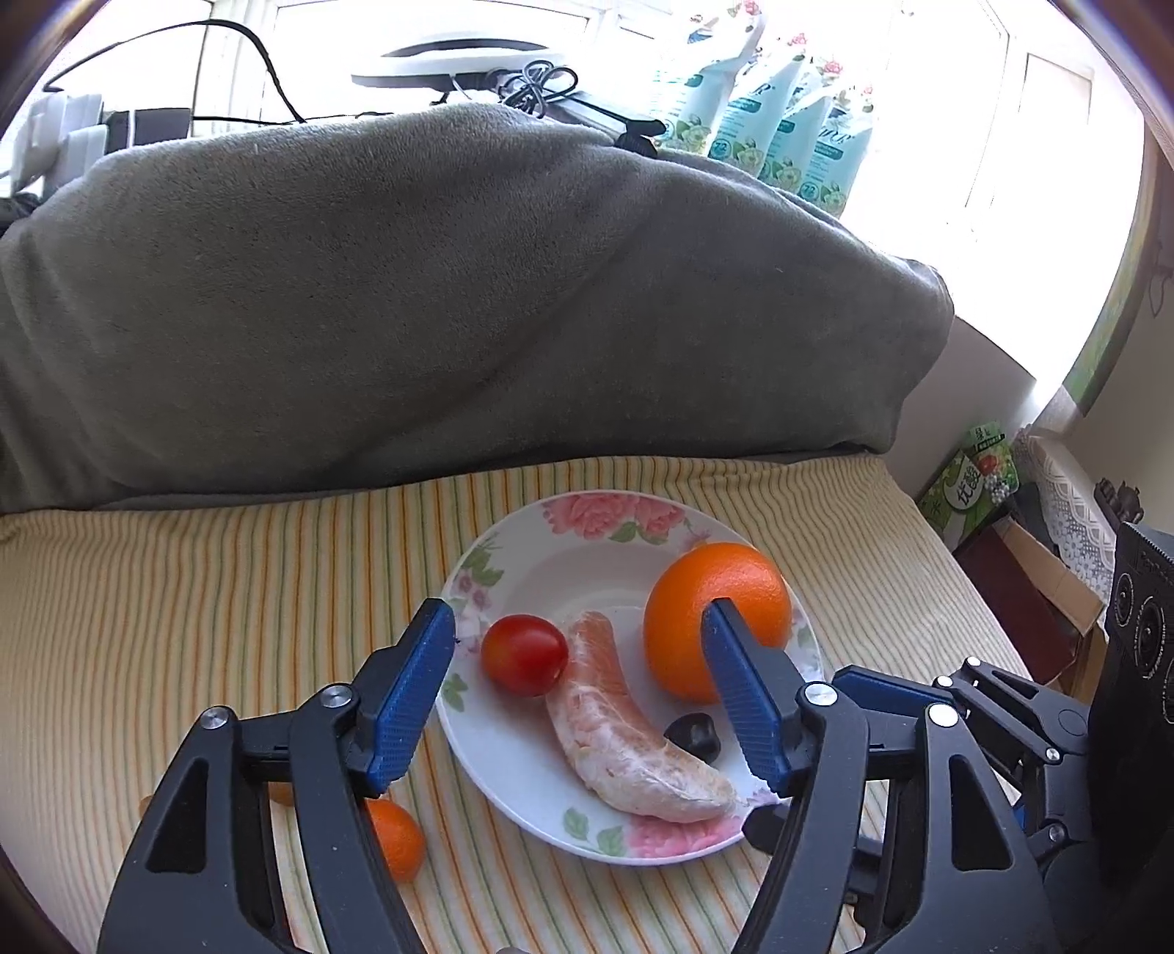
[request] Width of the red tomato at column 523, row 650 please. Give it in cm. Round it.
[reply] 3 cm
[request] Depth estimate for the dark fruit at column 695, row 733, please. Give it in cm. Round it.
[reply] 16 cm
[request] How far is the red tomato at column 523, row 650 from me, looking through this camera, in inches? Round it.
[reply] 6 in
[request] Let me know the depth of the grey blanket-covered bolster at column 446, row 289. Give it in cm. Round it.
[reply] 17 cm
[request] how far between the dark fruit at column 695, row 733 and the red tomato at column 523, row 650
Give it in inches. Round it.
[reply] 3 in
